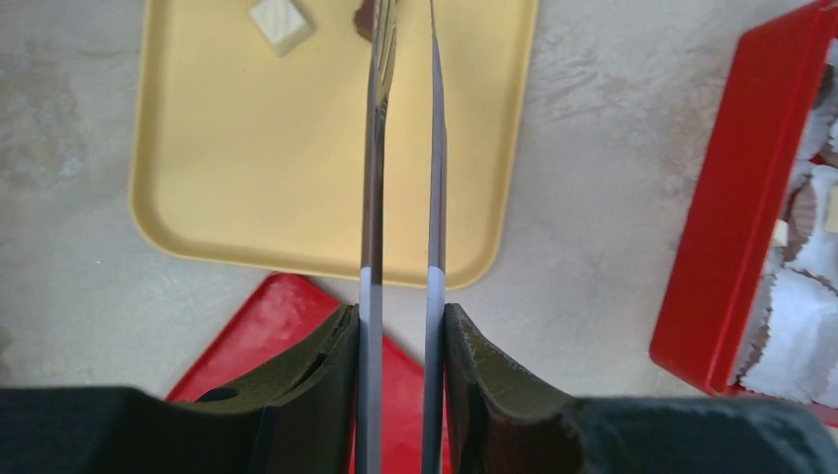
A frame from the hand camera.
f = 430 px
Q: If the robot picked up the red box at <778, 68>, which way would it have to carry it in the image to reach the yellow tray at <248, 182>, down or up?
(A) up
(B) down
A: B
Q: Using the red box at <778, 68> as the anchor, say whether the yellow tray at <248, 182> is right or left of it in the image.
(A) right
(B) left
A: B
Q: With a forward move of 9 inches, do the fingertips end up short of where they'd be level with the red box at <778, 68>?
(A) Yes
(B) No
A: B
